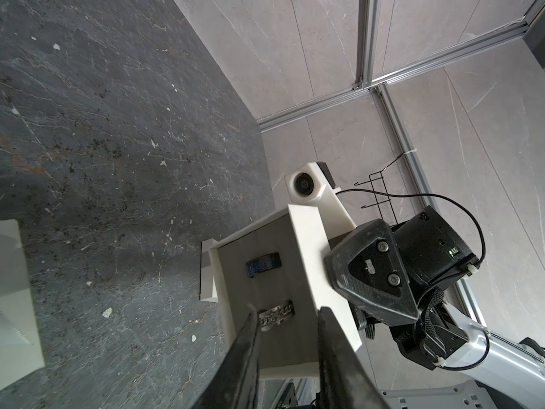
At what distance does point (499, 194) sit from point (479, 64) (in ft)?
1.46

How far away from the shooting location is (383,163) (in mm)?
778

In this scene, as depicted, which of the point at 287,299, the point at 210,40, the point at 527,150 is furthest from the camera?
the point at 527,150

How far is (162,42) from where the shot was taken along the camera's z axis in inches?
14.86

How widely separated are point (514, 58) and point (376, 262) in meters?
1.07

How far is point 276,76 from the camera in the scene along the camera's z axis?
72.4 cm

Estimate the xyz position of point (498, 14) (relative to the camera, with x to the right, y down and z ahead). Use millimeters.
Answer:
(720, -566, 650)

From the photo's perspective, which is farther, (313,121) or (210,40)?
(313,121)

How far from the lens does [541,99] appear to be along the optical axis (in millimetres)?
666

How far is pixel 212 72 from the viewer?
546 mm

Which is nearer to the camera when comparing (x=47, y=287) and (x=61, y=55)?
(x=47, y=287)

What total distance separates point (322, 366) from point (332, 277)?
0.126 feet

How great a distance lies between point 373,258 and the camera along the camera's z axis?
6.18 inches

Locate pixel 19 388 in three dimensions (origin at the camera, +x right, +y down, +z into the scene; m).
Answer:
(-0.143, 0.098, 0.147)

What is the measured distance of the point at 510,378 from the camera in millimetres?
261

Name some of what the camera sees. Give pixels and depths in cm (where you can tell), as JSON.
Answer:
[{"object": "chain ring", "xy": [279, 315]}, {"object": "foam", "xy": [267, 237], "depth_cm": 12.0}, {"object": "black ring", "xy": [262, 264]}]

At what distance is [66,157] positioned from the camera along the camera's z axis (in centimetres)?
20.0

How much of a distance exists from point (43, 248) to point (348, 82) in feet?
2.97
